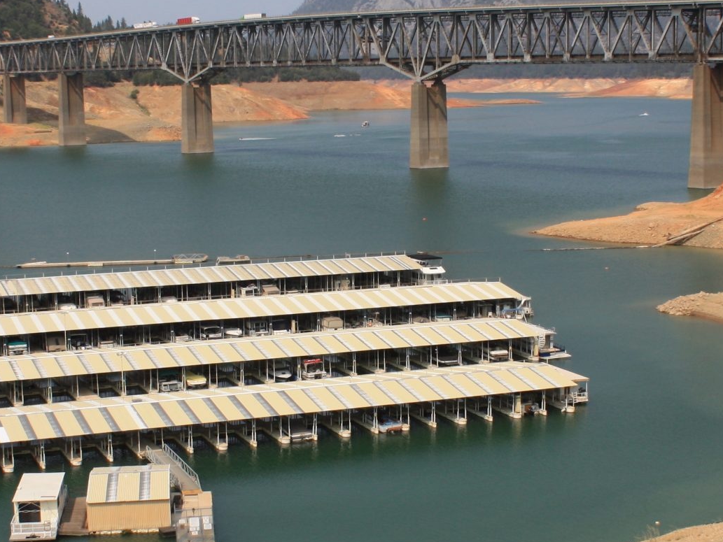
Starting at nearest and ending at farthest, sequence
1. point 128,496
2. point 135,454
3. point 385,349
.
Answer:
point 128,496 → point 135,454 → point 385,349

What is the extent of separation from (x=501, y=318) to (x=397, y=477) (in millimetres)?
18565

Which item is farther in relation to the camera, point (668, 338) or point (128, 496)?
point (668, 338)

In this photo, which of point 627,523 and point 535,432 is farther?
point 535,432

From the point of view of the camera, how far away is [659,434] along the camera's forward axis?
5472 cm

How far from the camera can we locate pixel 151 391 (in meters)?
56.7

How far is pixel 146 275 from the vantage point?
74.4 metres

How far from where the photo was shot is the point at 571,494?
154 feet

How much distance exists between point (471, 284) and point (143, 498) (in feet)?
103

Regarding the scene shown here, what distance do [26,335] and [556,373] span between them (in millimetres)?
23966

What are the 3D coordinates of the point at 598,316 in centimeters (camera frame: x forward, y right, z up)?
(7894, 1367, -266)

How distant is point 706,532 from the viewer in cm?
3647

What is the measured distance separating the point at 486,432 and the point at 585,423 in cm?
444

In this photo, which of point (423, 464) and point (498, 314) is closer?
point (423, 464)

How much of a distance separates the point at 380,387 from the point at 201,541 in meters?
17.3

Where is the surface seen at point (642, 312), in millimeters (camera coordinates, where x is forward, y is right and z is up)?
(80044, 16390, -2488)

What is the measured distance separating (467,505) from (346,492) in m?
4.38

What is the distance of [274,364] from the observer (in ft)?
196

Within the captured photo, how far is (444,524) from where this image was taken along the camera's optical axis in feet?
144

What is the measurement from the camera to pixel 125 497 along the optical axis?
42.3 metres

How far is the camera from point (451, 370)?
58881 millimetres

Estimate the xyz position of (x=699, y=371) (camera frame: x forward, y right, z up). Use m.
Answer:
(65.41, 16.17, -4.81)

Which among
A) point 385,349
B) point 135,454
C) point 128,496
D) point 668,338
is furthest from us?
point 668,338
